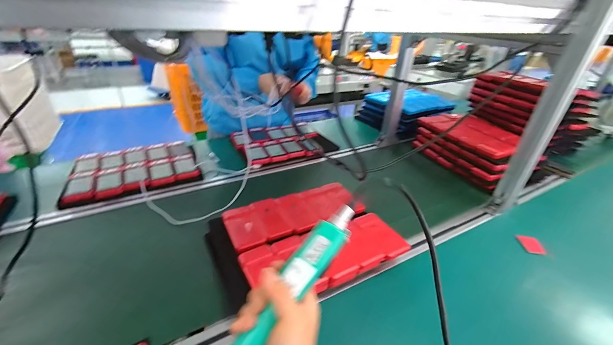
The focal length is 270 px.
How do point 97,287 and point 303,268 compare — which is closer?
point 303,268

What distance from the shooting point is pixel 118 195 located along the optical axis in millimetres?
713

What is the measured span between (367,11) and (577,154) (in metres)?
1.26

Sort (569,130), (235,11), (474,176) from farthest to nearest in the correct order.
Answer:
1. (569,130)
2. (474,176)
3. (235,11)

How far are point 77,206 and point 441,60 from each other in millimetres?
2313

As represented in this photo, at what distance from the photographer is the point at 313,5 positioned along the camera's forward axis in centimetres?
30.6

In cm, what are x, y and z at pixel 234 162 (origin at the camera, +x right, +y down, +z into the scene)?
(-28.8, -4.0, 108.6)

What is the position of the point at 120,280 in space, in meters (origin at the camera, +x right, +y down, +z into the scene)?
(-0.376, 0.218, 0.551)

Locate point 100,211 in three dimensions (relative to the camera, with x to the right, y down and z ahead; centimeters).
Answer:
(-52.0, 9.8, 68.4)

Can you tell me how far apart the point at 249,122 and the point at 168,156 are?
315mm

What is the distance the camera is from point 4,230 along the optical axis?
0.61 meters

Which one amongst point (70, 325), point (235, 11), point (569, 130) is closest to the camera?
point (235, 11)

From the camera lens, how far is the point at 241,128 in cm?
104.7

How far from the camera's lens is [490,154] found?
2.772 feet

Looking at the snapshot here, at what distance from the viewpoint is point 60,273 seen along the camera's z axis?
556 mm

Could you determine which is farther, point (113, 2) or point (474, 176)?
point (474, 176)

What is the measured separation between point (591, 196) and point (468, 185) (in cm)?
50.7

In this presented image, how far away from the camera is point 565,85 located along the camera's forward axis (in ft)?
1.92

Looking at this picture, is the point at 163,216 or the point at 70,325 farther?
the point at 163,216

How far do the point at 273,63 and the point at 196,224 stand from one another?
25.58 inches

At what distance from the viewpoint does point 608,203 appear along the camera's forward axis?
0.99m

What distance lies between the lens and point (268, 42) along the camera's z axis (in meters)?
0.38

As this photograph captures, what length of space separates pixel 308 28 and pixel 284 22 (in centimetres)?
3.1
